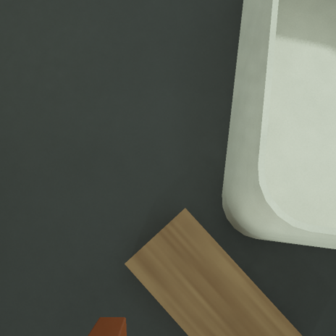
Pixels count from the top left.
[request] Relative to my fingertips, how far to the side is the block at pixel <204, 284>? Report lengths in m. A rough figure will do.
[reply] Left by 0.01 metres.
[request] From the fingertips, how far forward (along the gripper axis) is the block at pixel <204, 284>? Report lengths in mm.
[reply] Around 45 millimetres.
